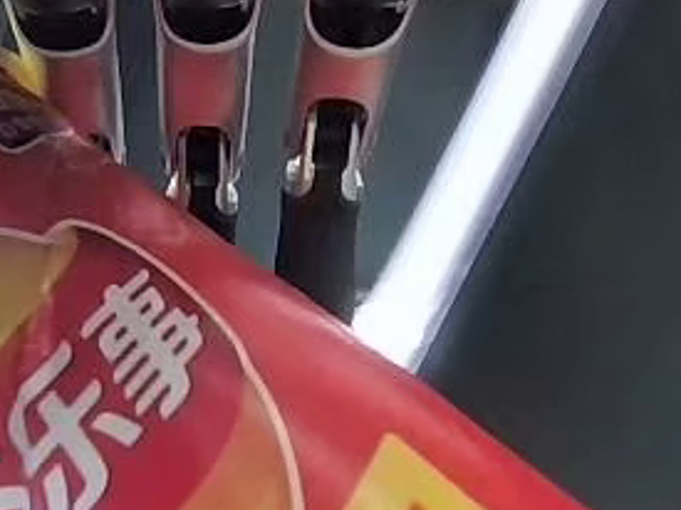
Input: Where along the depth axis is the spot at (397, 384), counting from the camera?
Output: Roughly 9.4 centimeters from the viewpoint.
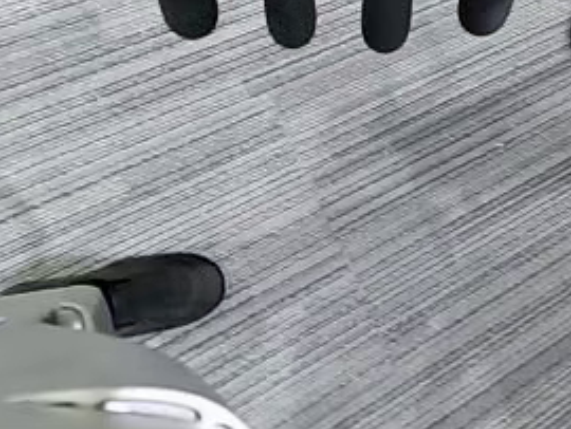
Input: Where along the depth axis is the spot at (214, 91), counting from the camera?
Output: Roughly 63.9 centimeters from the viewpoint.
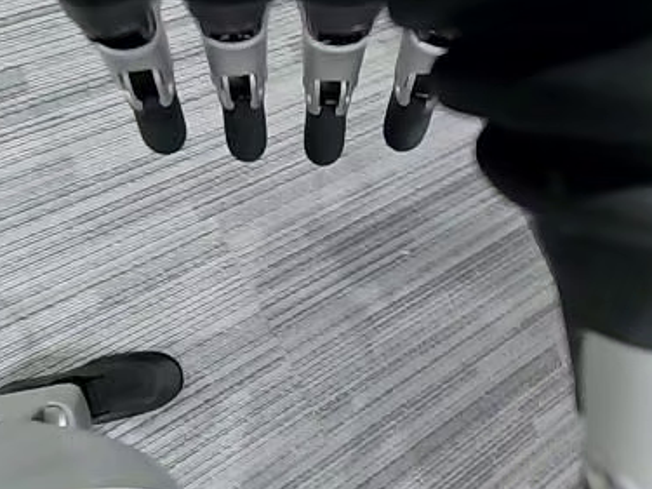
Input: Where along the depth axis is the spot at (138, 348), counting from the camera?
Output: Roughly 59.3 centimeters from the viewpoint.
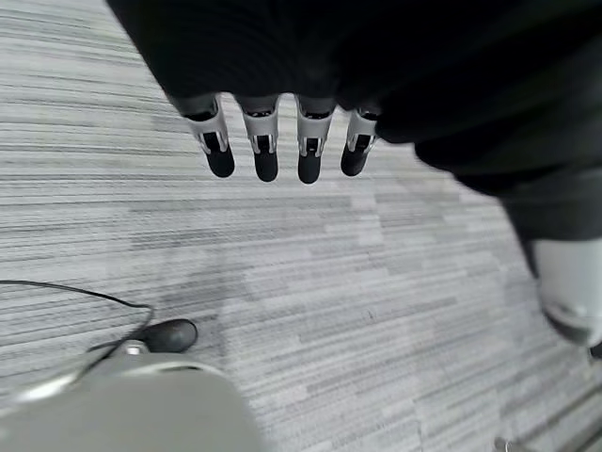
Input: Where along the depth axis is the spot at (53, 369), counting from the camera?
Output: Roughly 49.6 centimeters from the viewpoint.
